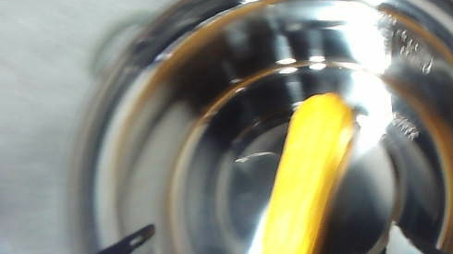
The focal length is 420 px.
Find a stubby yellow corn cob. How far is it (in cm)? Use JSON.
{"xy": [305, 193], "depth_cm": 24.4}
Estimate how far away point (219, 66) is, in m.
0.293
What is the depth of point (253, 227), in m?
0.311
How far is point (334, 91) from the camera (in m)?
0.318
